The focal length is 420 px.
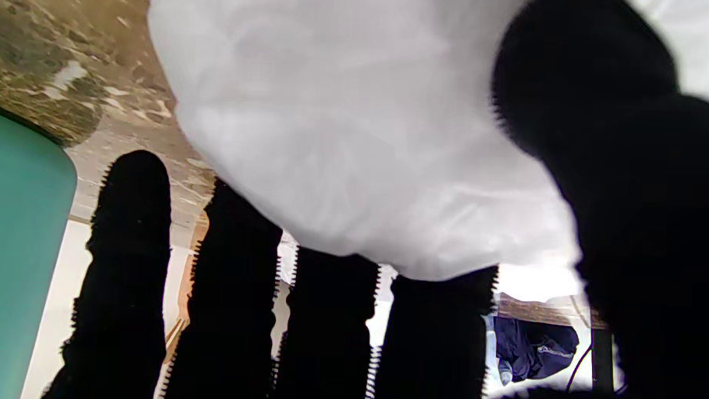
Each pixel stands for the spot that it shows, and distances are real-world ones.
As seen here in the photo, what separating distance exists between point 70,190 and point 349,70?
7.09 inches

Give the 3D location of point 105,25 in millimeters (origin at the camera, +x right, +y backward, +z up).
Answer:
(-68, -107, 47)

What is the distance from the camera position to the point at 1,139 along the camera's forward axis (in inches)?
6.38

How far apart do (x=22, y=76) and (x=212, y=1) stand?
114 mm

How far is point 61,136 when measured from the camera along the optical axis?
19.5cm

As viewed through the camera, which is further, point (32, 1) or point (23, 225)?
point (23, 225)

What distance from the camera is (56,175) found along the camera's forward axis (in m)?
0.185

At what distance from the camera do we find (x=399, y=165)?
93 millimetres

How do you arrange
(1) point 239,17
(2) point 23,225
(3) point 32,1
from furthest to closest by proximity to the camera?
(2) point 23,225 → (3) point 32,1 → (1) point 239,17

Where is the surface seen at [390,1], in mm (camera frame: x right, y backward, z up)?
(6, -76, 36)

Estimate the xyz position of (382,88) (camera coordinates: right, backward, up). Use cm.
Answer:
(0.5, -8.6, 2.2)

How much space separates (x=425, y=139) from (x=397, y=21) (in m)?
0.025

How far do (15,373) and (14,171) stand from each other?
0.088m

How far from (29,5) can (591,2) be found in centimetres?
12.9

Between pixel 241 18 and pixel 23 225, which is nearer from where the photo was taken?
pixel 241 18

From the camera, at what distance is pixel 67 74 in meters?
0.134

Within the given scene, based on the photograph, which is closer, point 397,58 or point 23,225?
point 397,58

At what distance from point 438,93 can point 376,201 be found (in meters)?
0.026

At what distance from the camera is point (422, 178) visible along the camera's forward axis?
9.5 cm

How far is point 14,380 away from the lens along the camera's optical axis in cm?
17.0

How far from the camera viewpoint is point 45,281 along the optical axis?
184 mm

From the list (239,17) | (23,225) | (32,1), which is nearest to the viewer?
(239,17)

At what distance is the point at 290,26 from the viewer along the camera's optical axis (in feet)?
0.257
